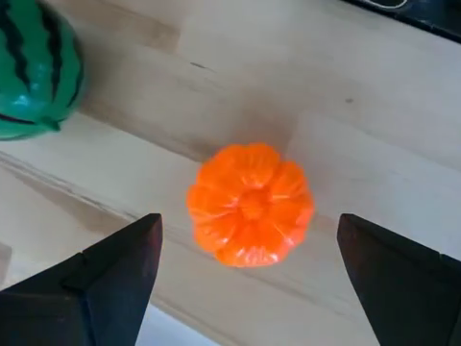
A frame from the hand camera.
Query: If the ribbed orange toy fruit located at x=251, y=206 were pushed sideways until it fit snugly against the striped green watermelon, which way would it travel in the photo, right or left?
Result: left
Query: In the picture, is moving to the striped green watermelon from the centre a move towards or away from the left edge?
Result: towards
